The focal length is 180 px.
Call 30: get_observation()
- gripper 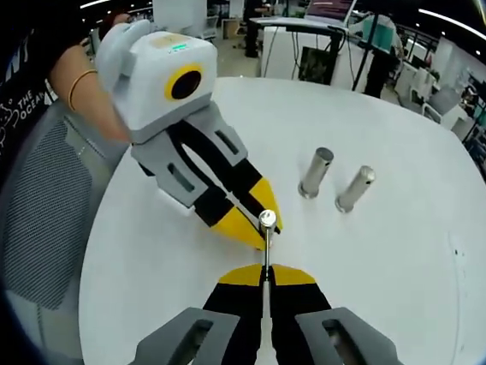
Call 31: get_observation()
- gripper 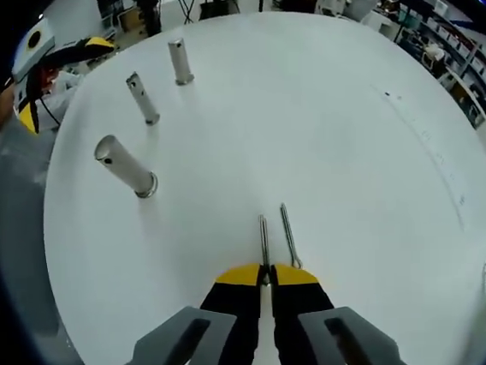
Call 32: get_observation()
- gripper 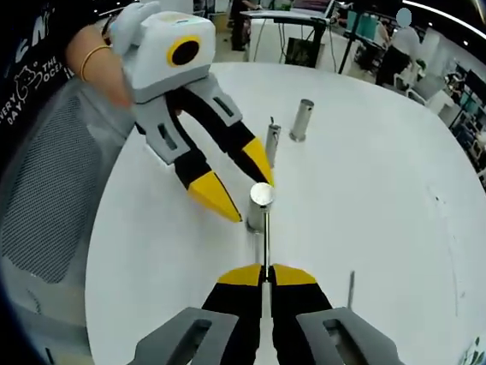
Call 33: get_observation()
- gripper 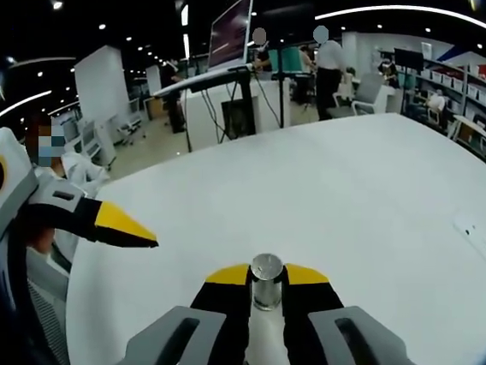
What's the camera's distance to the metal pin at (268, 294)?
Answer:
About 111 millimetres
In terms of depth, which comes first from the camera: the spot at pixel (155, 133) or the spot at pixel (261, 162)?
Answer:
The spot at pixel (261, 162)
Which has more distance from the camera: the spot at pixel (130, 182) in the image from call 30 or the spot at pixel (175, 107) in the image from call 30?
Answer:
The spot at pixel (130, 182) in the image from call 30
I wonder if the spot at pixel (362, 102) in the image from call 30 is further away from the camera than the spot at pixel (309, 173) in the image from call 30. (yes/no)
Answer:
Yes
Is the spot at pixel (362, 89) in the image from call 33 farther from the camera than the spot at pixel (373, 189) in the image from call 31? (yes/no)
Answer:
Yes
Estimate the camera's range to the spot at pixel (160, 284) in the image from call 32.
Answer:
About 151 millimetres
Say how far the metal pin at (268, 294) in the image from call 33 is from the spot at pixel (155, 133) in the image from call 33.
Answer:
About 3927 millimetres
